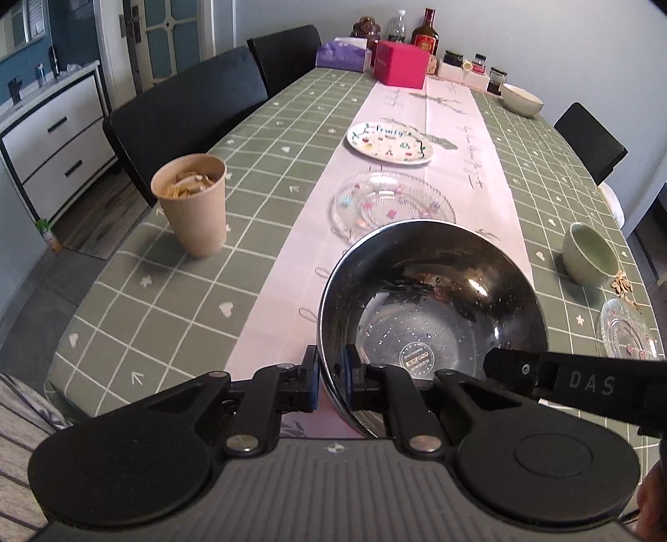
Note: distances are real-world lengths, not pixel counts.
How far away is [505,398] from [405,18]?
1.207 meters

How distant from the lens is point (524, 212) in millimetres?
414

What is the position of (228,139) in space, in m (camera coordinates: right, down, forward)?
(-0.179, -0.234, 0.466)

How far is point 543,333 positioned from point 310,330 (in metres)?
0.185

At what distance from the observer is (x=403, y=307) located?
0.195 meters

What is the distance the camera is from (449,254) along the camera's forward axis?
187 mm

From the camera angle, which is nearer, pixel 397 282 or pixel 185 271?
pixel 397 282

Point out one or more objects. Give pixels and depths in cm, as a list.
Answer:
- steel bowl (434, 300): 19.6 cm

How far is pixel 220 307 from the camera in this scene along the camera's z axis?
274 mm

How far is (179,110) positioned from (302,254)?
1.089 ft

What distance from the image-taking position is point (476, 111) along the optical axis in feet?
2.248

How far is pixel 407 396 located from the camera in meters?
0.081

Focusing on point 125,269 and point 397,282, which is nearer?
point 397,282

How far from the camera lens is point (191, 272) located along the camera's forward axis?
0.295 m

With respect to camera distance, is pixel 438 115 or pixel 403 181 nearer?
pixel 403 181

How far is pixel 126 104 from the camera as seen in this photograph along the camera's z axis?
0.296 m

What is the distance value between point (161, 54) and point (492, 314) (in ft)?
6.360

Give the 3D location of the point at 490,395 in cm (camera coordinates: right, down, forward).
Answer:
(4.6, 3.4, 7.9)
